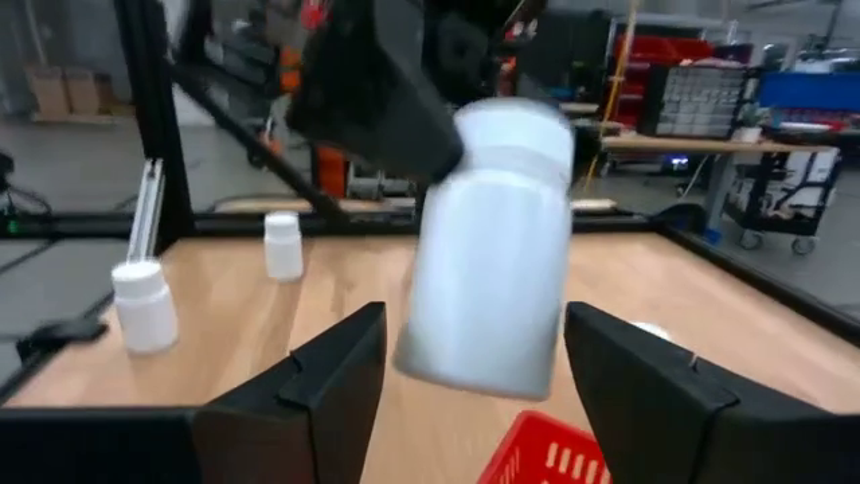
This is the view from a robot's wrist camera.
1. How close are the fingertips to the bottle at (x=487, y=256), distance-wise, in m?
roughly 0.017 m
